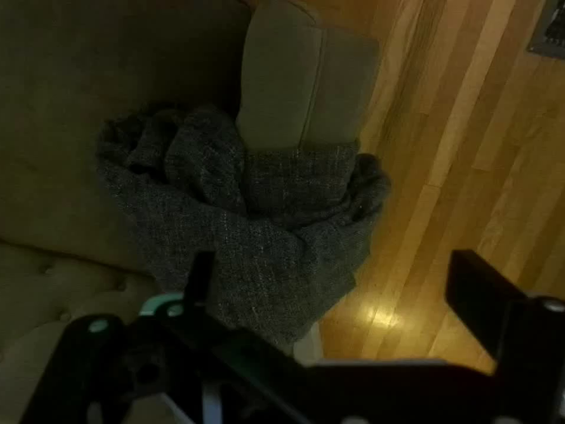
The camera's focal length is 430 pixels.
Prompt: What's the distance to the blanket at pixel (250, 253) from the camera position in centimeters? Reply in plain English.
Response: The depth at the blanket at pixel (250, 253) is 52.3 centimeters.

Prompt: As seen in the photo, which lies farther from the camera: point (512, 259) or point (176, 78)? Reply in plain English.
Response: Ranking point (512, 259) and point (176, 78) by depth, the farther comes out as point (512, 259).

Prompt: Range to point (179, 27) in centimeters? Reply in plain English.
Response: The distance between the camera and point (179, 27) comes out to 65.2 centimeters.

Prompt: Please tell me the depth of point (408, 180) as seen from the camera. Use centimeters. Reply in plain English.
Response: The depth at point (408, 180) is 128.8 centimeters.

